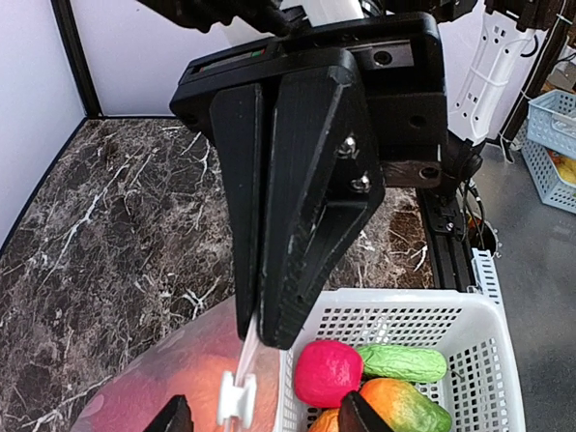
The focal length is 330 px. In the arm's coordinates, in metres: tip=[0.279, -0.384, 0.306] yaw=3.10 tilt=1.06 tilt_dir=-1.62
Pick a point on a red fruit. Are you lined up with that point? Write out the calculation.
Red fruit: at (330, 367)
Spot straight below the gripper: (266, 409)
Offset right in the picture ≈ 0.068 m
Offset up in the picture ≈ 0.063 m
Picture right, in the arm's axes = (cos(yaw), sin(yaw)) = (cos(3.10), sin(3.10)) = (-0.999, 0.042)
Picture up, in the arm's axes = (-sin(yaw), cos(yaw)) = (-0.042, -0.999)
Move = offset right × picture right + offset up × picture up = 0.068 × (-0.999, 0.042) + 0.063 × (-0.042, -0.999) = (-0.071, -0.060) m
Target = tip + move = (0.279, -0.384) + (-0.071, -0.060) = (0.208, -0.444) m
Length of the move = √((-0.071)² + (-0.060)²) = 0.093 m
Lined up (within 0.02 m)? 0.093 ≥ 0.02, so no
